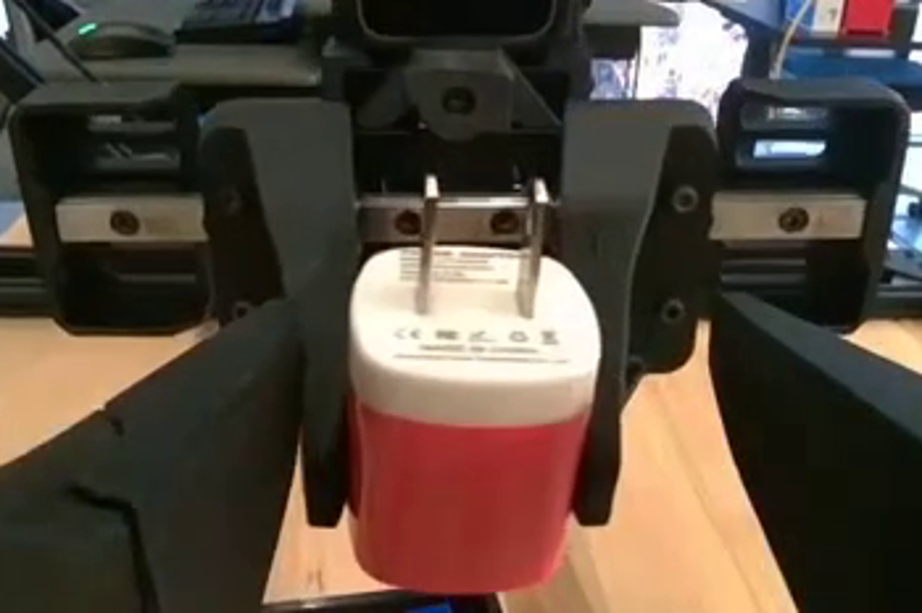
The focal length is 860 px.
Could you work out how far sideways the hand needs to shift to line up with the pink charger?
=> left by 0.8 centimetres
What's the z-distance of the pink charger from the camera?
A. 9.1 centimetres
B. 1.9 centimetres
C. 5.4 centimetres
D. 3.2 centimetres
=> A
